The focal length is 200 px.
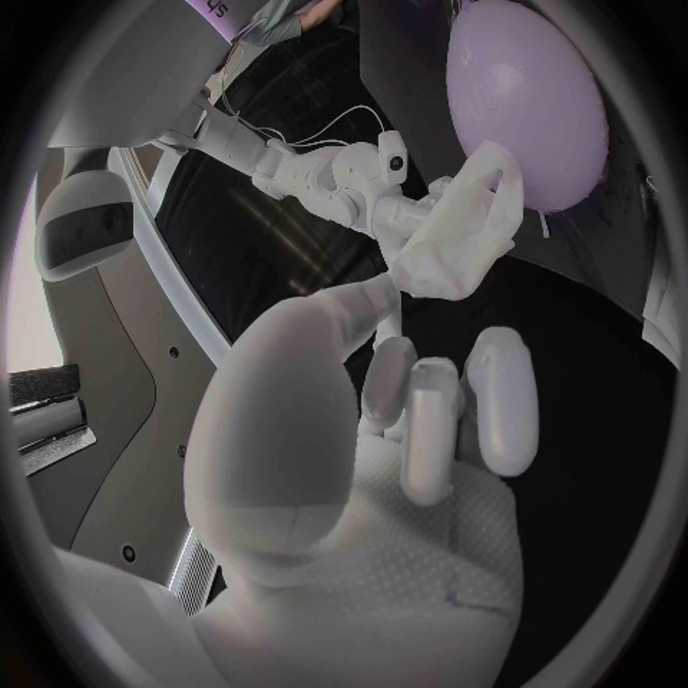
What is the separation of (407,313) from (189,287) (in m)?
1.670

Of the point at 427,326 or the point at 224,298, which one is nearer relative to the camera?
the point at 427,326

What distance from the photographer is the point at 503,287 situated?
24.81 inches

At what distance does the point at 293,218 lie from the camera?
1.133 meters

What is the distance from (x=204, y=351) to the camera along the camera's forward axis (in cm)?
126.0

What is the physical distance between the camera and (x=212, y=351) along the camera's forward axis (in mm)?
1319

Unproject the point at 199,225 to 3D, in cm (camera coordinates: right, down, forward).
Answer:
(-111.1, -72.8, 112.6)

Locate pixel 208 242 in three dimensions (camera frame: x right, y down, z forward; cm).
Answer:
(-104.1, -62.1, 117.8)

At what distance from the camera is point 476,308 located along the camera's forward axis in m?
0.727

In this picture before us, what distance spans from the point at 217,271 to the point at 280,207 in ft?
2.105

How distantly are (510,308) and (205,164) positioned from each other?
1934mm

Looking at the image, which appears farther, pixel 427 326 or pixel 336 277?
pixel 336 277

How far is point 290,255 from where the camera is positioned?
4.039 feet

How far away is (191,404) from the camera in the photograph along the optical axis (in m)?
1.036

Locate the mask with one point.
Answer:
(459, 228)

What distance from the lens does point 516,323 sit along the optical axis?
560 millimetres

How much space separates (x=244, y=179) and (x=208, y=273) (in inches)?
25.17
